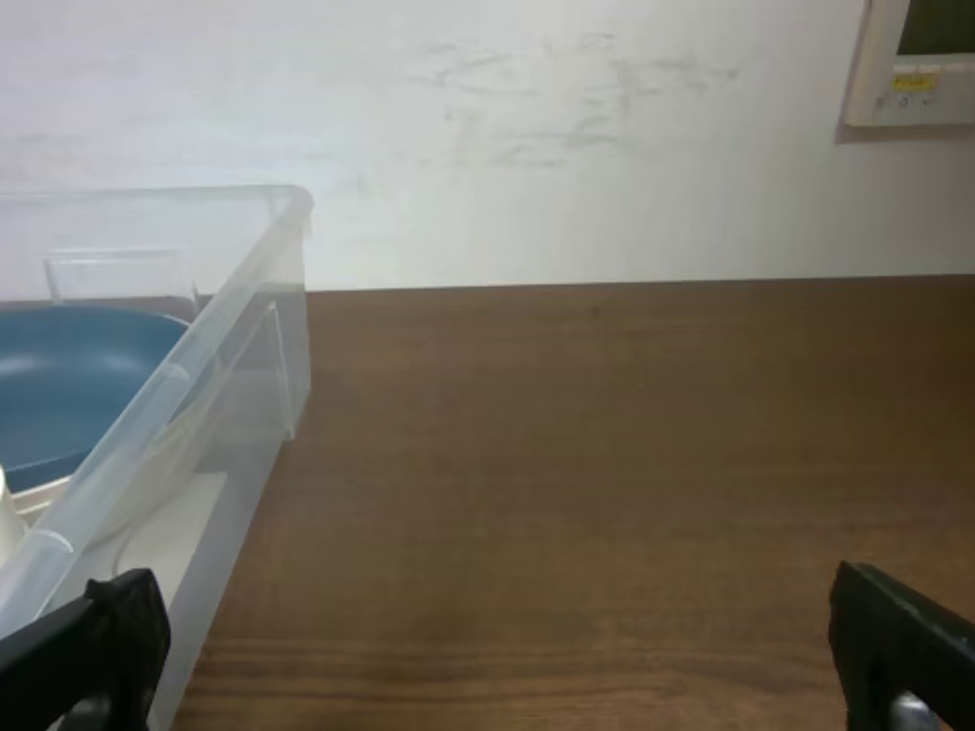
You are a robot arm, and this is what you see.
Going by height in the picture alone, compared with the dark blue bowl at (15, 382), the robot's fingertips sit lower.
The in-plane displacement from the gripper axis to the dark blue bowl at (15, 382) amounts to 0.293 m left and 0.109 m down.
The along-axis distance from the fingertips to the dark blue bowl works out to 0.291 m.
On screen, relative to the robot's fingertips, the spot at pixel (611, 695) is lower.
